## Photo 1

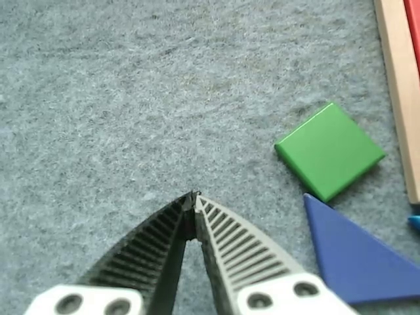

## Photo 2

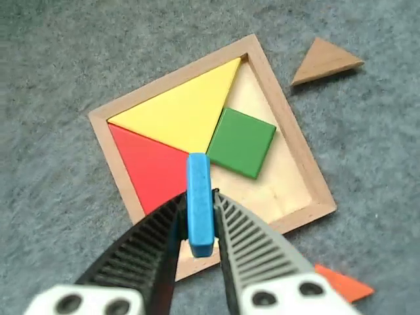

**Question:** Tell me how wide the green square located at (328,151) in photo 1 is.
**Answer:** 0.036 meters

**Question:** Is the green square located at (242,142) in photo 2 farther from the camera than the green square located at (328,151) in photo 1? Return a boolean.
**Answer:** true

